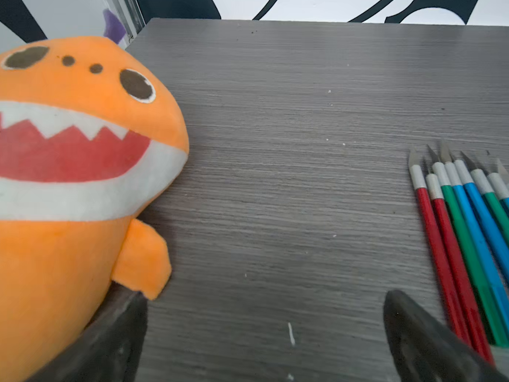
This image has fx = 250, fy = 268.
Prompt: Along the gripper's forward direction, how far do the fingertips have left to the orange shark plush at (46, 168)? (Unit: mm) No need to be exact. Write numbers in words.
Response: forty-two millimetres

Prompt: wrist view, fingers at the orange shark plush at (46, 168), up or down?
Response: up

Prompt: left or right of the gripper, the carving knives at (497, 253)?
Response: right

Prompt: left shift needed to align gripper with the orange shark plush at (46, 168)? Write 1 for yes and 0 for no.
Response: 1

